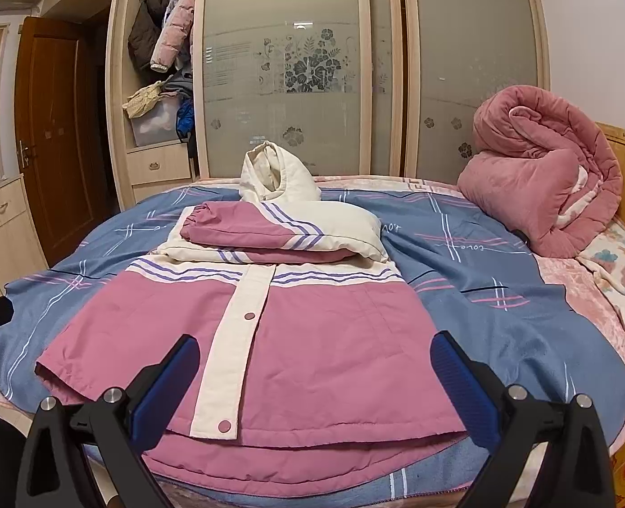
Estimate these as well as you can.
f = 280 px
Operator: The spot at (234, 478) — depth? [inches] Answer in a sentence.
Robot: Measured from the camera, the spot at (234, 478) is 7.9 in away.
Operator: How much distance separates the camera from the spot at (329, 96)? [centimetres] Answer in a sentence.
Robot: The depth of the spot at (329, 96) is 108.1 cm.
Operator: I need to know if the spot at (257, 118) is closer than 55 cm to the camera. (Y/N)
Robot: N
